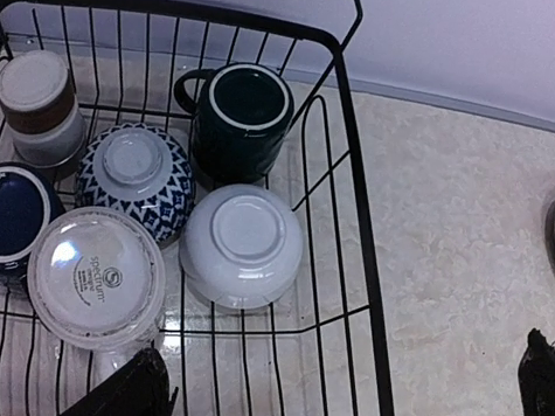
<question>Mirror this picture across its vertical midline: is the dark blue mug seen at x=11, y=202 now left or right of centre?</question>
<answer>right</answer>
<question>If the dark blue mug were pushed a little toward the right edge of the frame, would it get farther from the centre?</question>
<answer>no</answer>
